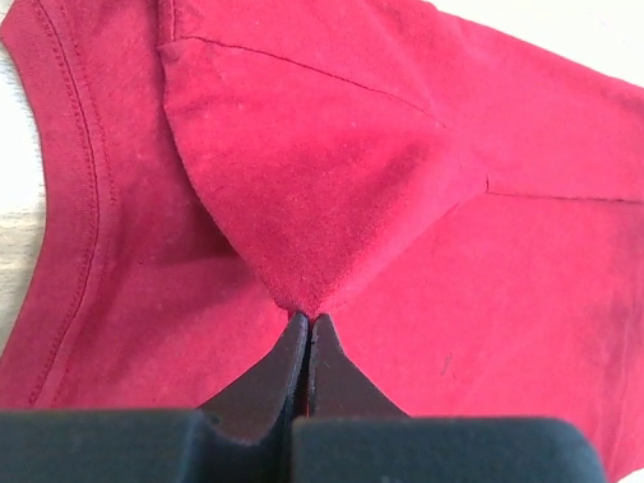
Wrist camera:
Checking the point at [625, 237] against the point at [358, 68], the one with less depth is the point at [358, 68].
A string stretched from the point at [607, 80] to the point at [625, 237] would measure 5.9 inches.
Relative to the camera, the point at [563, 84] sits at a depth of 15.3 inches.
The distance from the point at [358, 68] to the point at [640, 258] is 15.3 inches.
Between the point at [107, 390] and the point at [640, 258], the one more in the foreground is the point at [107, 390].
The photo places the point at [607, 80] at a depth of 16.7 inches.
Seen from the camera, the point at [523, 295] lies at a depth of 14.9 inches.
